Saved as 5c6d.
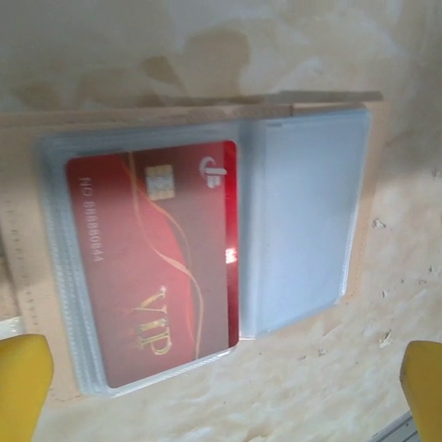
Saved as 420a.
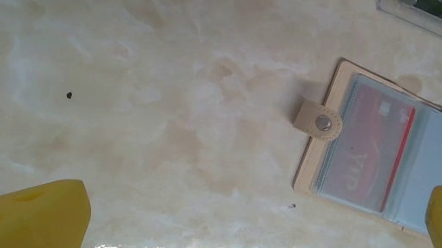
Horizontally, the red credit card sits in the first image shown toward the left.
